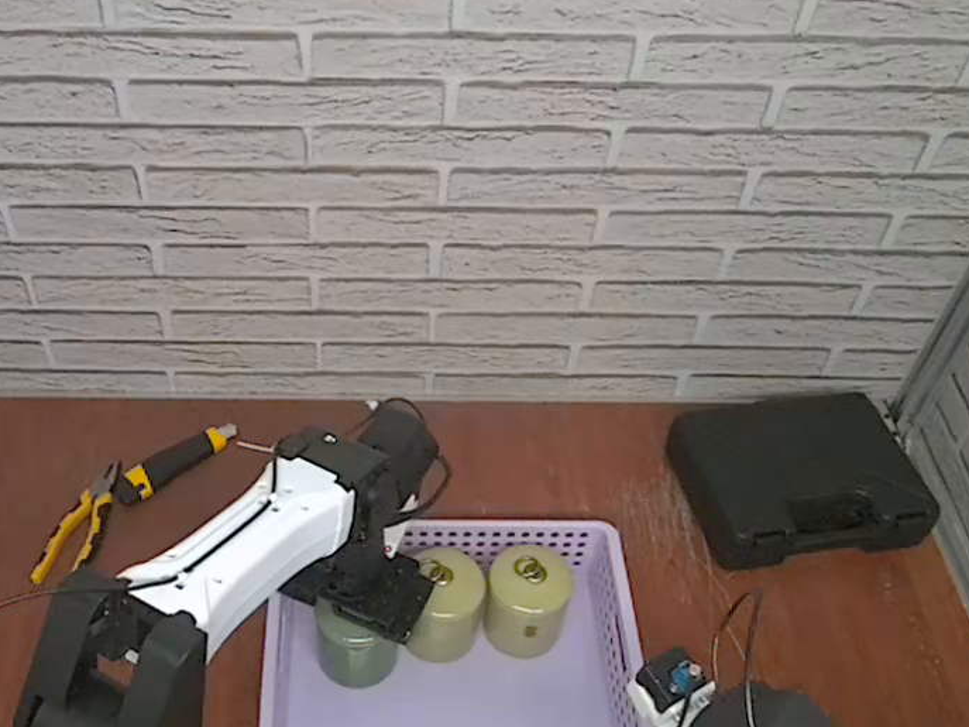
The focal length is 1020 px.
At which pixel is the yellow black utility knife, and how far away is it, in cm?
(138, 482), 112.9 cm
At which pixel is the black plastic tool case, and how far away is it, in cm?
(806, 475), 108.8 cm
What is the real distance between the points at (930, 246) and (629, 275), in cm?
31.6
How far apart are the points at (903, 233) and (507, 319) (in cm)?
42.7
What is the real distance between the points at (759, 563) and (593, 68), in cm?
52.7
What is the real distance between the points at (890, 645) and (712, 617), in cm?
17.7
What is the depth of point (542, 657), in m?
1.010
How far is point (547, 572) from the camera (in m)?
0.959
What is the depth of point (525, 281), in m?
1.139
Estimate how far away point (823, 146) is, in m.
1.009
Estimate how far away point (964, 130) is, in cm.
99.2
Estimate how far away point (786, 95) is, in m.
0.969
